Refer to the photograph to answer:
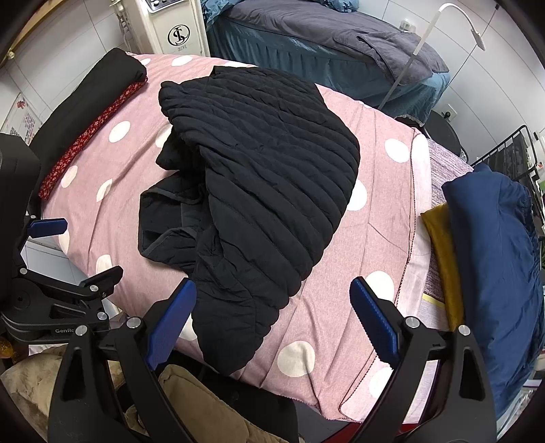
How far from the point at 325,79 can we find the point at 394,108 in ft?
1.193

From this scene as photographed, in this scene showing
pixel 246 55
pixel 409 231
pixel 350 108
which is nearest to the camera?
pixel 409 231

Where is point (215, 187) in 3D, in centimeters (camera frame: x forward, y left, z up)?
(21.7, 5.9, 3.4)

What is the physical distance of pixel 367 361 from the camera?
261 mm

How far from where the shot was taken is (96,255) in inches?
11.80

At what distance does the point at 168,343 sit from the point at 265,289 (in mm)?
146

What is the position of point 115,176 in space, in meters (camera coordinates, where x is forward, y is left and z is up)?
(0.354, 0.334, 0.093)

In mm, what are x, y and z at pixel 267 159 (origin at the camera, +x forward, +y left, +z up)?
(240, 4, 69)

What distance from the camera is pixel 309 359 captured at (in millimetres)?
264

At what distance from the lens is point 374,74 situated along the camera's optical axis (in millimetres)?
622

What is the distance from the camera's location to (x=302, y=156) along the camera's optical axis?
0.825ft

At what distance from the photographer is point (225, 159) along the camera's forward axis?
22.5 cm

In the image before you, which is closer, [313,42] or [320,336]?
[320,336]

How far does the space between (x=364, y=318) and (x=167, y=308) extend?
10.0 cm

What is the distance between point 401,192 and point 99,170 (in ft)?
2.253

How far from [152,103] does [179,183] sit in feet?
0.992

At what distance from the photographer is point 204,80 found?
266mm

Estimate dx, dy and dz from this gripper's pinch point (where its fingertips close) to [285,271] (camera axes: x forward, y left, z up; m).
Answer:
(0.087, -0.014, -0.019)

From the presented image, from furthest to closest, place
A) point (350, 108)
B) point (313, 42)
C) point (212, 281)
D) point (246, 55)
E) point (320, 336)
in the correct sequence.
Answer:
point (246, 55)
point (313, 42)
point (350, 108)
point (320, 336)
point (212, 281)

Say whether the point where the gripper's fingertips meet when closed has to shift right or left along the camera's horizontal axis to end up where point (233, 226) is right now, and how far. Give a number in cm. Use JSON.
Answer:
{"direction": "left", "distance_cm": 3.9}

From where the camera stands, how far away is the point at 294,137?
262mm

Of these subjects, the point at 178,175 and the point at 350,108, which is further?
the point at 350,108

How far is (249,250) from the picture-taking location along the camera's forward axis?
0.211 metres

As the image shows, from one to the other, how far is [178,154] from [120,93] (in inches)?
12.76

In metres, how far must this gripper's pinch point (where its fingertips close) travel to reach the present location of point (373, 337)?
0.071

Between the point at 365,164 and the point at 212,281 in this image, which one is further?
the point at 365,164

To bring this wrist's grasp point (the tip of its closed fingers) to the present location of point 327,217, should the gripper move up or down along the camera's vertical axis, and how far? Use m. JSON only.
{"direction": "up", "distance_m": 0.039}
